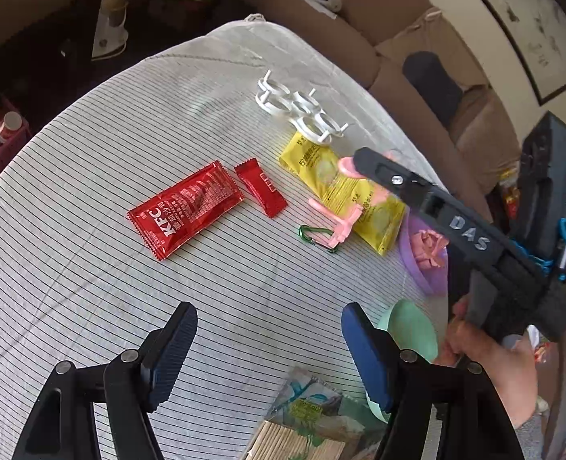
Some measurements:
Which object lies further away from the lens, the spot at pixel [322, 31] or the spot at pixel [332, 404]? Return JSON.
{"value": "spot at pixel [322, 31]"}

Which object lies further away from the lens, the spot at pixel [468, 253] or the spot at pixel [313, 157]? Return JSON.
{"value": "spot at pixel [313, 157]"}

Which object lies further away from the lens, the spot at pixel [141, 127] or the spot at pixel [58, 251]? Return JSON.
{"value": "spot at pixel [141, 127]"}

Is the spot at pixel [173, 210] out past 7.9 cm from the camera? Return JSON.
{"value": true}

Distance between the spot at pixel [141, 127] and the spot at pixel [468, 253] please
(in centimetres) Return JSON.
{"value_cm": 21.3}

